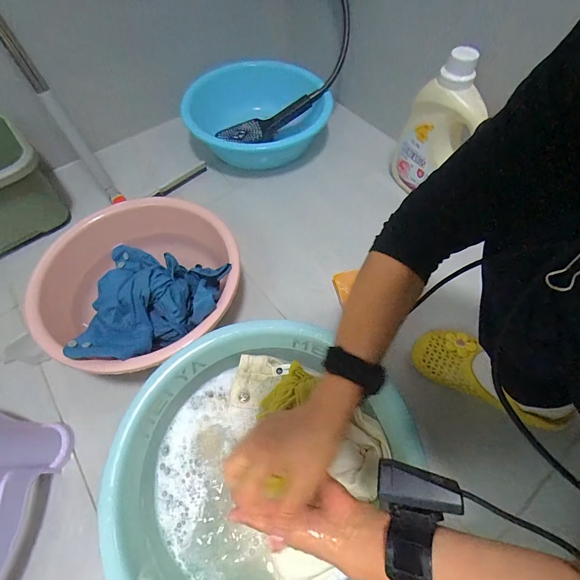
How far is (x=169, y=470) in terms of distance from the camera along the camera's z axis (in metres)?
0.455

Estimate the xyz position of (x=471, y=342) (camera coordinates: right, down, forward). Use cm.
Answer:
(29.8, 8.7, 54.1)

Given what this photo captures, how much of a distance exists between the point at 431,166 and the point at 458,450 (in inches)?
21.81

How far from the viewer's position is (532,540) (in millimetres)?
441

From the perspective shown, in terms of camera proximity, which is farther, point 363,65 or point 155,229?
point 363,65

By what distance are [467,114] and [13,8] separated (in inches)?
30.51

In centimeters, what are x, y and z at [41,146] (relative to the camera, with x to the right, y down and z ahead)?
(-60.4, -35.1, 80.4)

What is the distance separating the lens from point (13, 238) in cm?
71.5

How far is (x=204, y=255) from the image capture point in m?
0.684

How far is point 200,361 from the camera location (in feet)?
1.581

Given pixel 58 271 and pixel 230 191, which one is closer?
pixel 58 271

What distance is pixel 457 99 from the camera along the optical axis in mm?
599

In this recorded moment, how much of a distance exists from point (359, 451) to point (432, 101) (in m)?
0.631

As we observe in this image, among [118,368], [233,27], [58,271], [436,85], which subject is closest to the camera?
[118,368]

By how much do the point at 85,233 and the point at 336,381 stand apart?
0.525 meters

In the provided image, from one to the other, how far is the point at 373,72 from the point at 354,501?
0.981 metres

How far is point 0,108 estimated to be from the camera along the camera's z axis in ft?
2.247

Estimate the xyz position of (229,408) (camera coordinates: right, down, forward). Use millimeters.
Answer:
(-91, 178, 497)

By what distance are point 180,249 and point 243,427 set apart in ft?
1.235

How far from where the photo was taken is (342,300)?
631mm

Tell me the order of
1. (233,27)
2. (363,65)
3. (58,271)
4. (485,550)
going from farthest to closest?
(363,65), (233,27), (58,271), (485,550)

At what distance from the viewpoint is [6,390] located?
1.841 feet

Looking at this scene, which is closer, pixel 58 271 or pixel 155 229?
pixel 58 271
